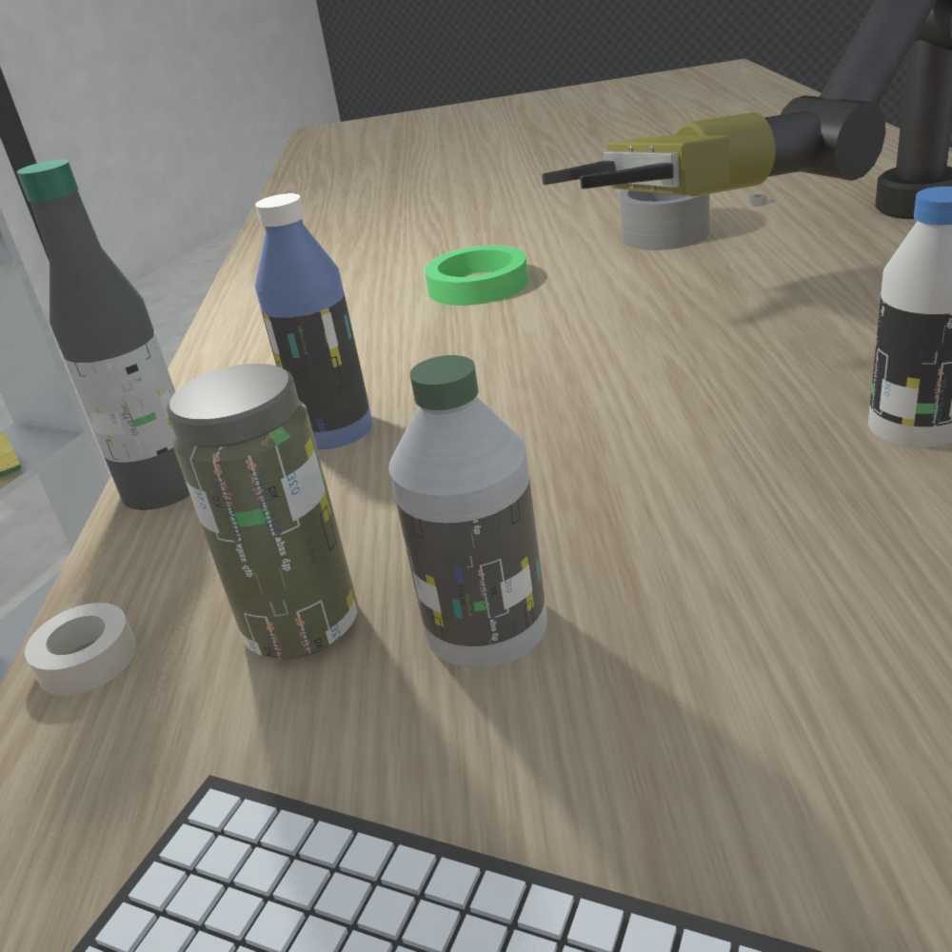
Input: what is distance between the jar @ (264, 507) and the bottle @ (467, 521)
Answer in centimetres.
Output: 9.9 cm
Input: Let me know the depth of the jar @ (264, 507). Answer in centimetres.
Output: 44.3 cm
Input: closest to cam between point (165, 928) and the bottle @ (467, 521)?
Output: Point (165, 928)
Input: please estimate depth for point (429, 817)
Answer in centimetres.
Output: 40.1 cm
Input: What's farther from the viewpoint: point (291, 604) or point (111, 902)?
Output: Point (291, 604)
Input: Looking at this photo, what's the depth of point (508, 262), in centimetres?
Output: 94.6 cm
